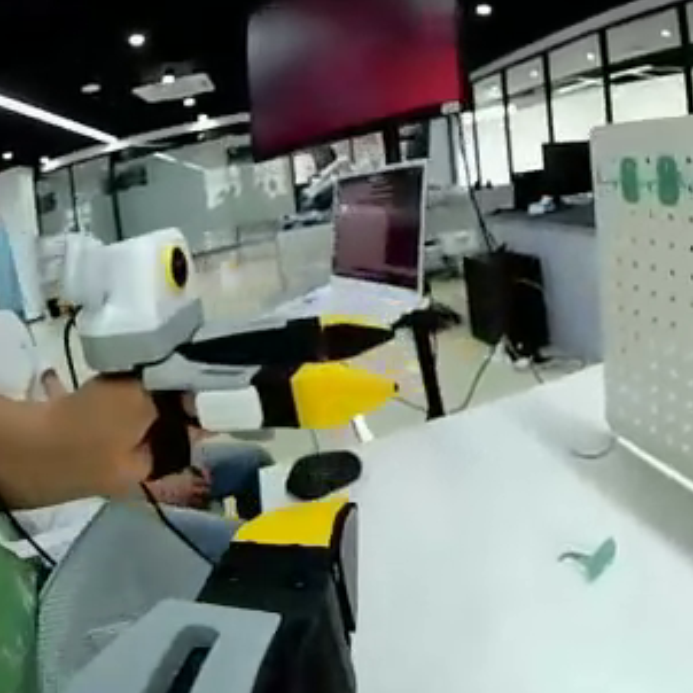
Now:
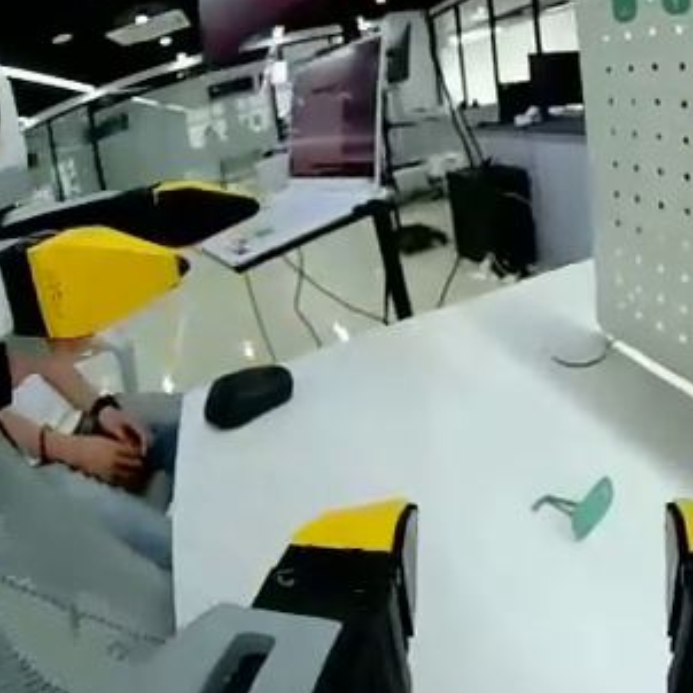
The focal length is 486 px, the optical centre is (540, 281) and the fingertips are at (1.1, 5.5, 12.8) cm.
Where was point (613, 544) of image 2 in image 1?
[616, 586]
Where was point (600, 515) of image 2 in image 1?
[606, 566]
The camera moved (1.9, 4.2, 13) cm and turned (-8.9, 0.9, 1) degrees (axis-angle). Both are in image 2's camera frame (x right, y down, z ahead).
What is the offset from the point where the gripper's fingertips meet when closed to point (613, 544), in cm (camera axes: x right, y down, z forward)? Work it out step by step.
Match in image 1: (616, 586)
Lens distortion: too large to triangulate
Estimated depth ~ 25.5 cm
Right of the camera ~ 4.3 cm
Down from the camera ~ 15.6 cm
Offset = (right, down, depth) - fingertips = (4.3, 15.6, 25.5) - (1.1, 5.5, 12.8) = (3.2, 10.1, 12.7) cm
Is that point where the fingertips would close? no
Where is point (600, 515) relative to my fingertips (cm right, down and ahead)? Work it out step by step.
Match in image 1: (606, 566)
Lens distortion: too large to triangulate
Estimated depth ~ 27.4 cm
Right of the camera ~ 3.7 cm
Down from the camera ~ 14.5 cm
Offset = (right, down, depth) - fingertips = (3.7, 14.5, 27.4) - (1.1, 5.5, 12.8) = (2.6, 9.0, 14.6) cm
Is that point where the fingertips would close? no
